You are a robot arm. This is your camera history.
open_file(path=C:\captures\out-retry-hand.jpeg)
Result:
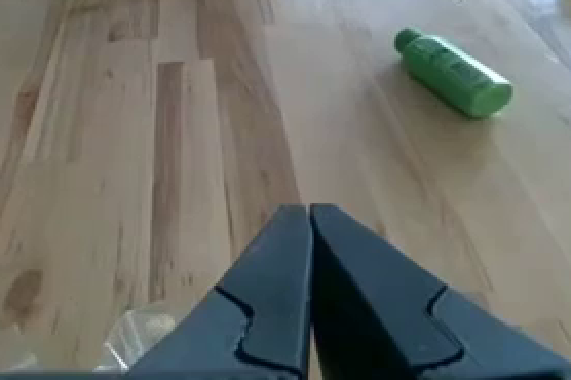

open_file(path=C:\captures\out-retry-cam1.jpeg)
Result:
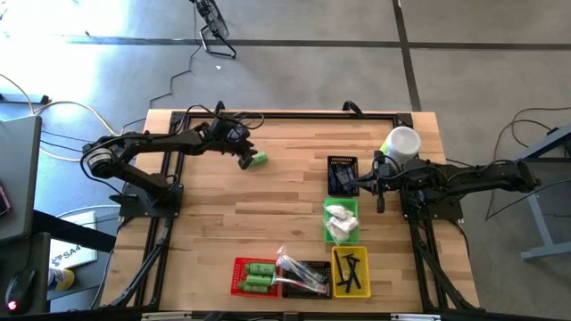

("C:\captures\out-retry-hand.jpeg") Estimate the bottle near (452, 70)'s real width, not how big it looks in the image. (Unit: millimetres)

About 36 millimeters

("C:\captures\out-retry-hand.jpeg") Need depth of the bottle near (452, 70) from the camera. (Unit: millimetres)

About 460 millimeters

